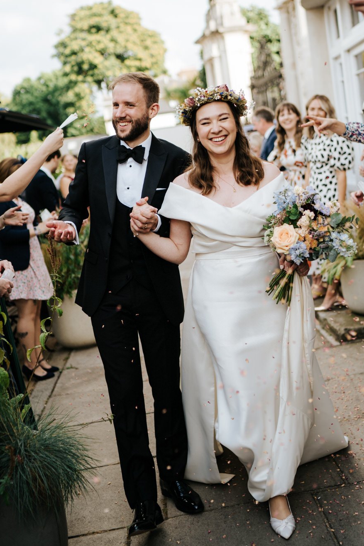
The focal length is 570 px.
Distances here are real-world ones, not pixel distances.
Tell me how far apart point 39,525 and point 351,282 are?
3.86 meters

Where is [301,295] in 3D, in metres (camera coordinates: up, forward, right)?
(-0.12, 3.15, 0.67)

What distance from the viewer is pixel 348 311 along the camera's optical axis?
585cm

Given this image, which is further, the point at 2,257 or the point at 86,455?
the point at 2,257

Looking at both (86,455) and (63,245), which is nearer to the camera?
(86,455)

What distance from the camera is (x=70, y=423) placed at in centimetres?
460

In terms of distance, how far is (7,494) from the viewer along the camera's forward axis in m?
2.32

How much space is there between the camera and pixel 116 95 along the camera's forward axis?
122 inches

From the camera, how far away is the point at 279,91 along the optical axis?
15317mm

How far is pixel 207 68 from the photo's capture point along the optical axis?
1352 inches

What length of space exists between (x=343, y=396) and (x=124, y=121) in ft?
8.52

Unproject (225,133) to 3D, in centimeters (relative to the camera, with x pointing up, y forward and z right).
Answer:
(79, 318, 25)

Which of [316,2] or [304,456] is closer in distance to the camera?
[304,456]

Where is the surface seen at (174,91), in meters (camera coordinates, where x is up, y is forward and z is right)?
(14.76, 45.68, -0.61)

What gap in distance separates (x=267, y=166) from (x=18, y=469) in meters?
2.08

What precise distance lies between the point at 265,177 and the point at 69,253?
361 centimetres

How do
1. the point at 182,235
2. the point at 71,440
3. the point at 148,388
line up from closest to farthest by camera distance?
the point at 71,440 → the point at 182,235 → the point at 148,388

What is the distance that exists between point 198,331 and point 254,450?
73 cm

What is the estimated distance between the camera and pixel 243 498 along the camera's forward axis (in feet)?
10.7

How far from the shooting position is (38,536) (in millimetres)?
2503

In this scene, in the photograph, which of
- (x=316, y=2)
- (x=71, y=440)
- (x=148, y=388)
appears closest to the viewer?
(x=71, y=440)

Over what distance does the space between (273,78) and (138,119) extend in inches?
517

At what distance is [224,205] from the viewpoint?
10.3 feet
